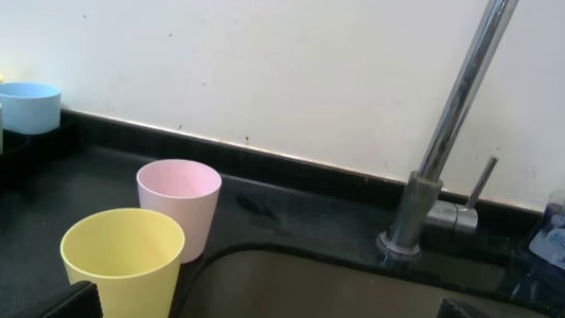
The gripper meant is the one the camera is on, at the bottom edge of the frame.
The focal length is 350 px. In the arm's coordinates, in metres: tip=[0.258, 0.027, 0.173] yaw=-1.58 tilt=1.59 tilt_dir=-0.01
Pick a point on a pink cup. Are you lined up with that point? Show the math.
Pink cup: at (179, 202)
Where the gripper would land, going straight down: below the image
Gap right in the image ≈ -0.068 m
Gap up in the image ≈ 0.183 m
Image right, in the arm's axes = (cos(yaw), sin(yaw)) = (cos(-1.58), sin(-1.58)) = (-0.009, -1.000)
Image up, in the arm's axes = (-sin(yaw), cos(yaw)) = (1.000, -0.009)
Move = gap right × image right + gap up × image up = -0.068 × (-0.009, -1.000) + 0.183 × (1.000, -0.009) = (0.184, 0.066) m
Target = tip + move = (0.258, 0.027) + (0.184, 0.066) = (0.442, 0.093) m
Distance to move = √(0.184² + 0.066²) = 0.195 m
Lined up (within 0.02 m)? 0.195 ≥ 0.02, so no
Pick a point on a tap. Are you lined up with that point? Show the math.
Tap: at (451, 141)
Where the gripper would land, going straight down: below the image
Gap right in the image ≈ 0.187 m
Gap up in the image ≈ 0.268 m
Image right, in the arm's axes = (cos(yaw), sin(yaw)) = (cos(-1.58), sin(-1.58)) = (-0.009, -1.000)
Image up, in the arm's axes = (-sin(yaw), cos(yaw)) = (1.000, -0.009)
Move = gap right × image right + gap up × image up = 0.187 × (-0.009, -1.000) + 0.268 × (1.000, -0.009) = (0.266, -0.189) m
Target = tip + move = (0.258, 0.027) + (0.266, -0.189) = (0.524, -0.162) m
Distance to move = √(0.266² + (-0.189)²) = 0.326 m
Lined up (within 0.02 m)? 0.326 ≥ 0.02, so no
